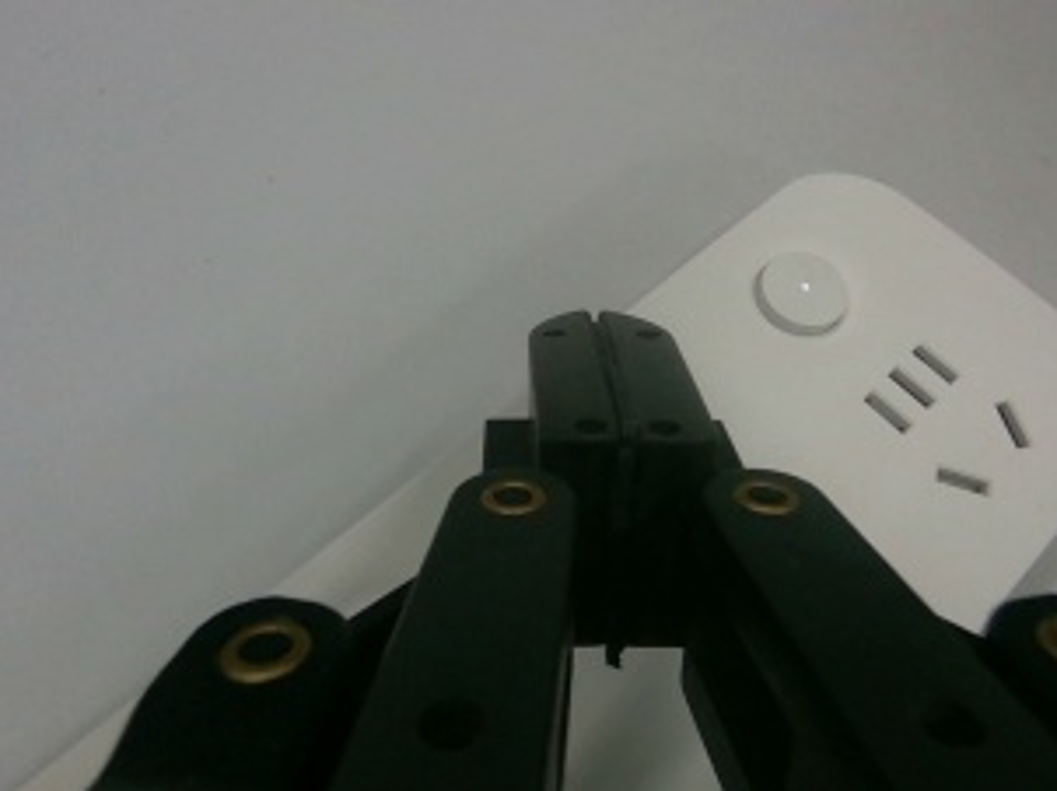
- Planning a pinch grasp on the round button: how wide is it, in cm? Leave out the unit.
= 1.5
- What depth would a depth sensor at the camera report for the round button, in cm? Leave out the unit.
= 12.2
